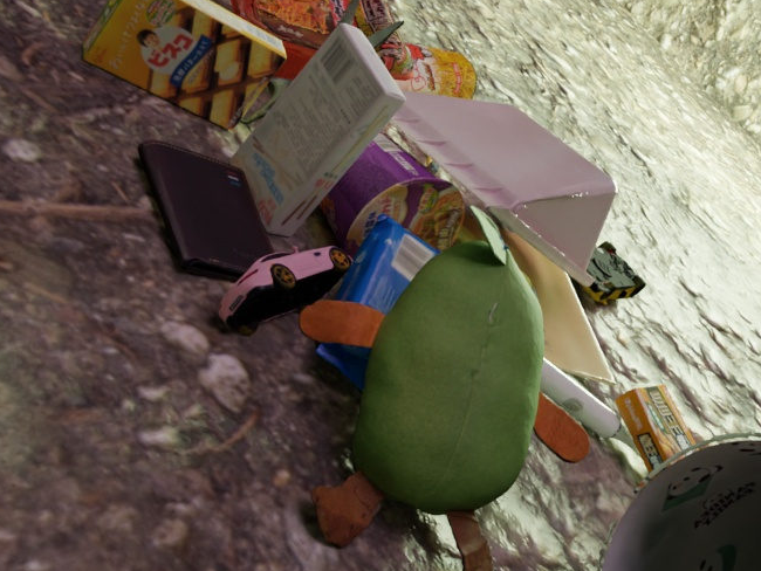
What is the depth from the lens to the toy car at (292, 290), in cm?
75.7
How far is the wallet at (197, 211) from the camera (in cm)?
79.6
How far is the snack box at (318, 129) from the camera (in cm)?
84.7
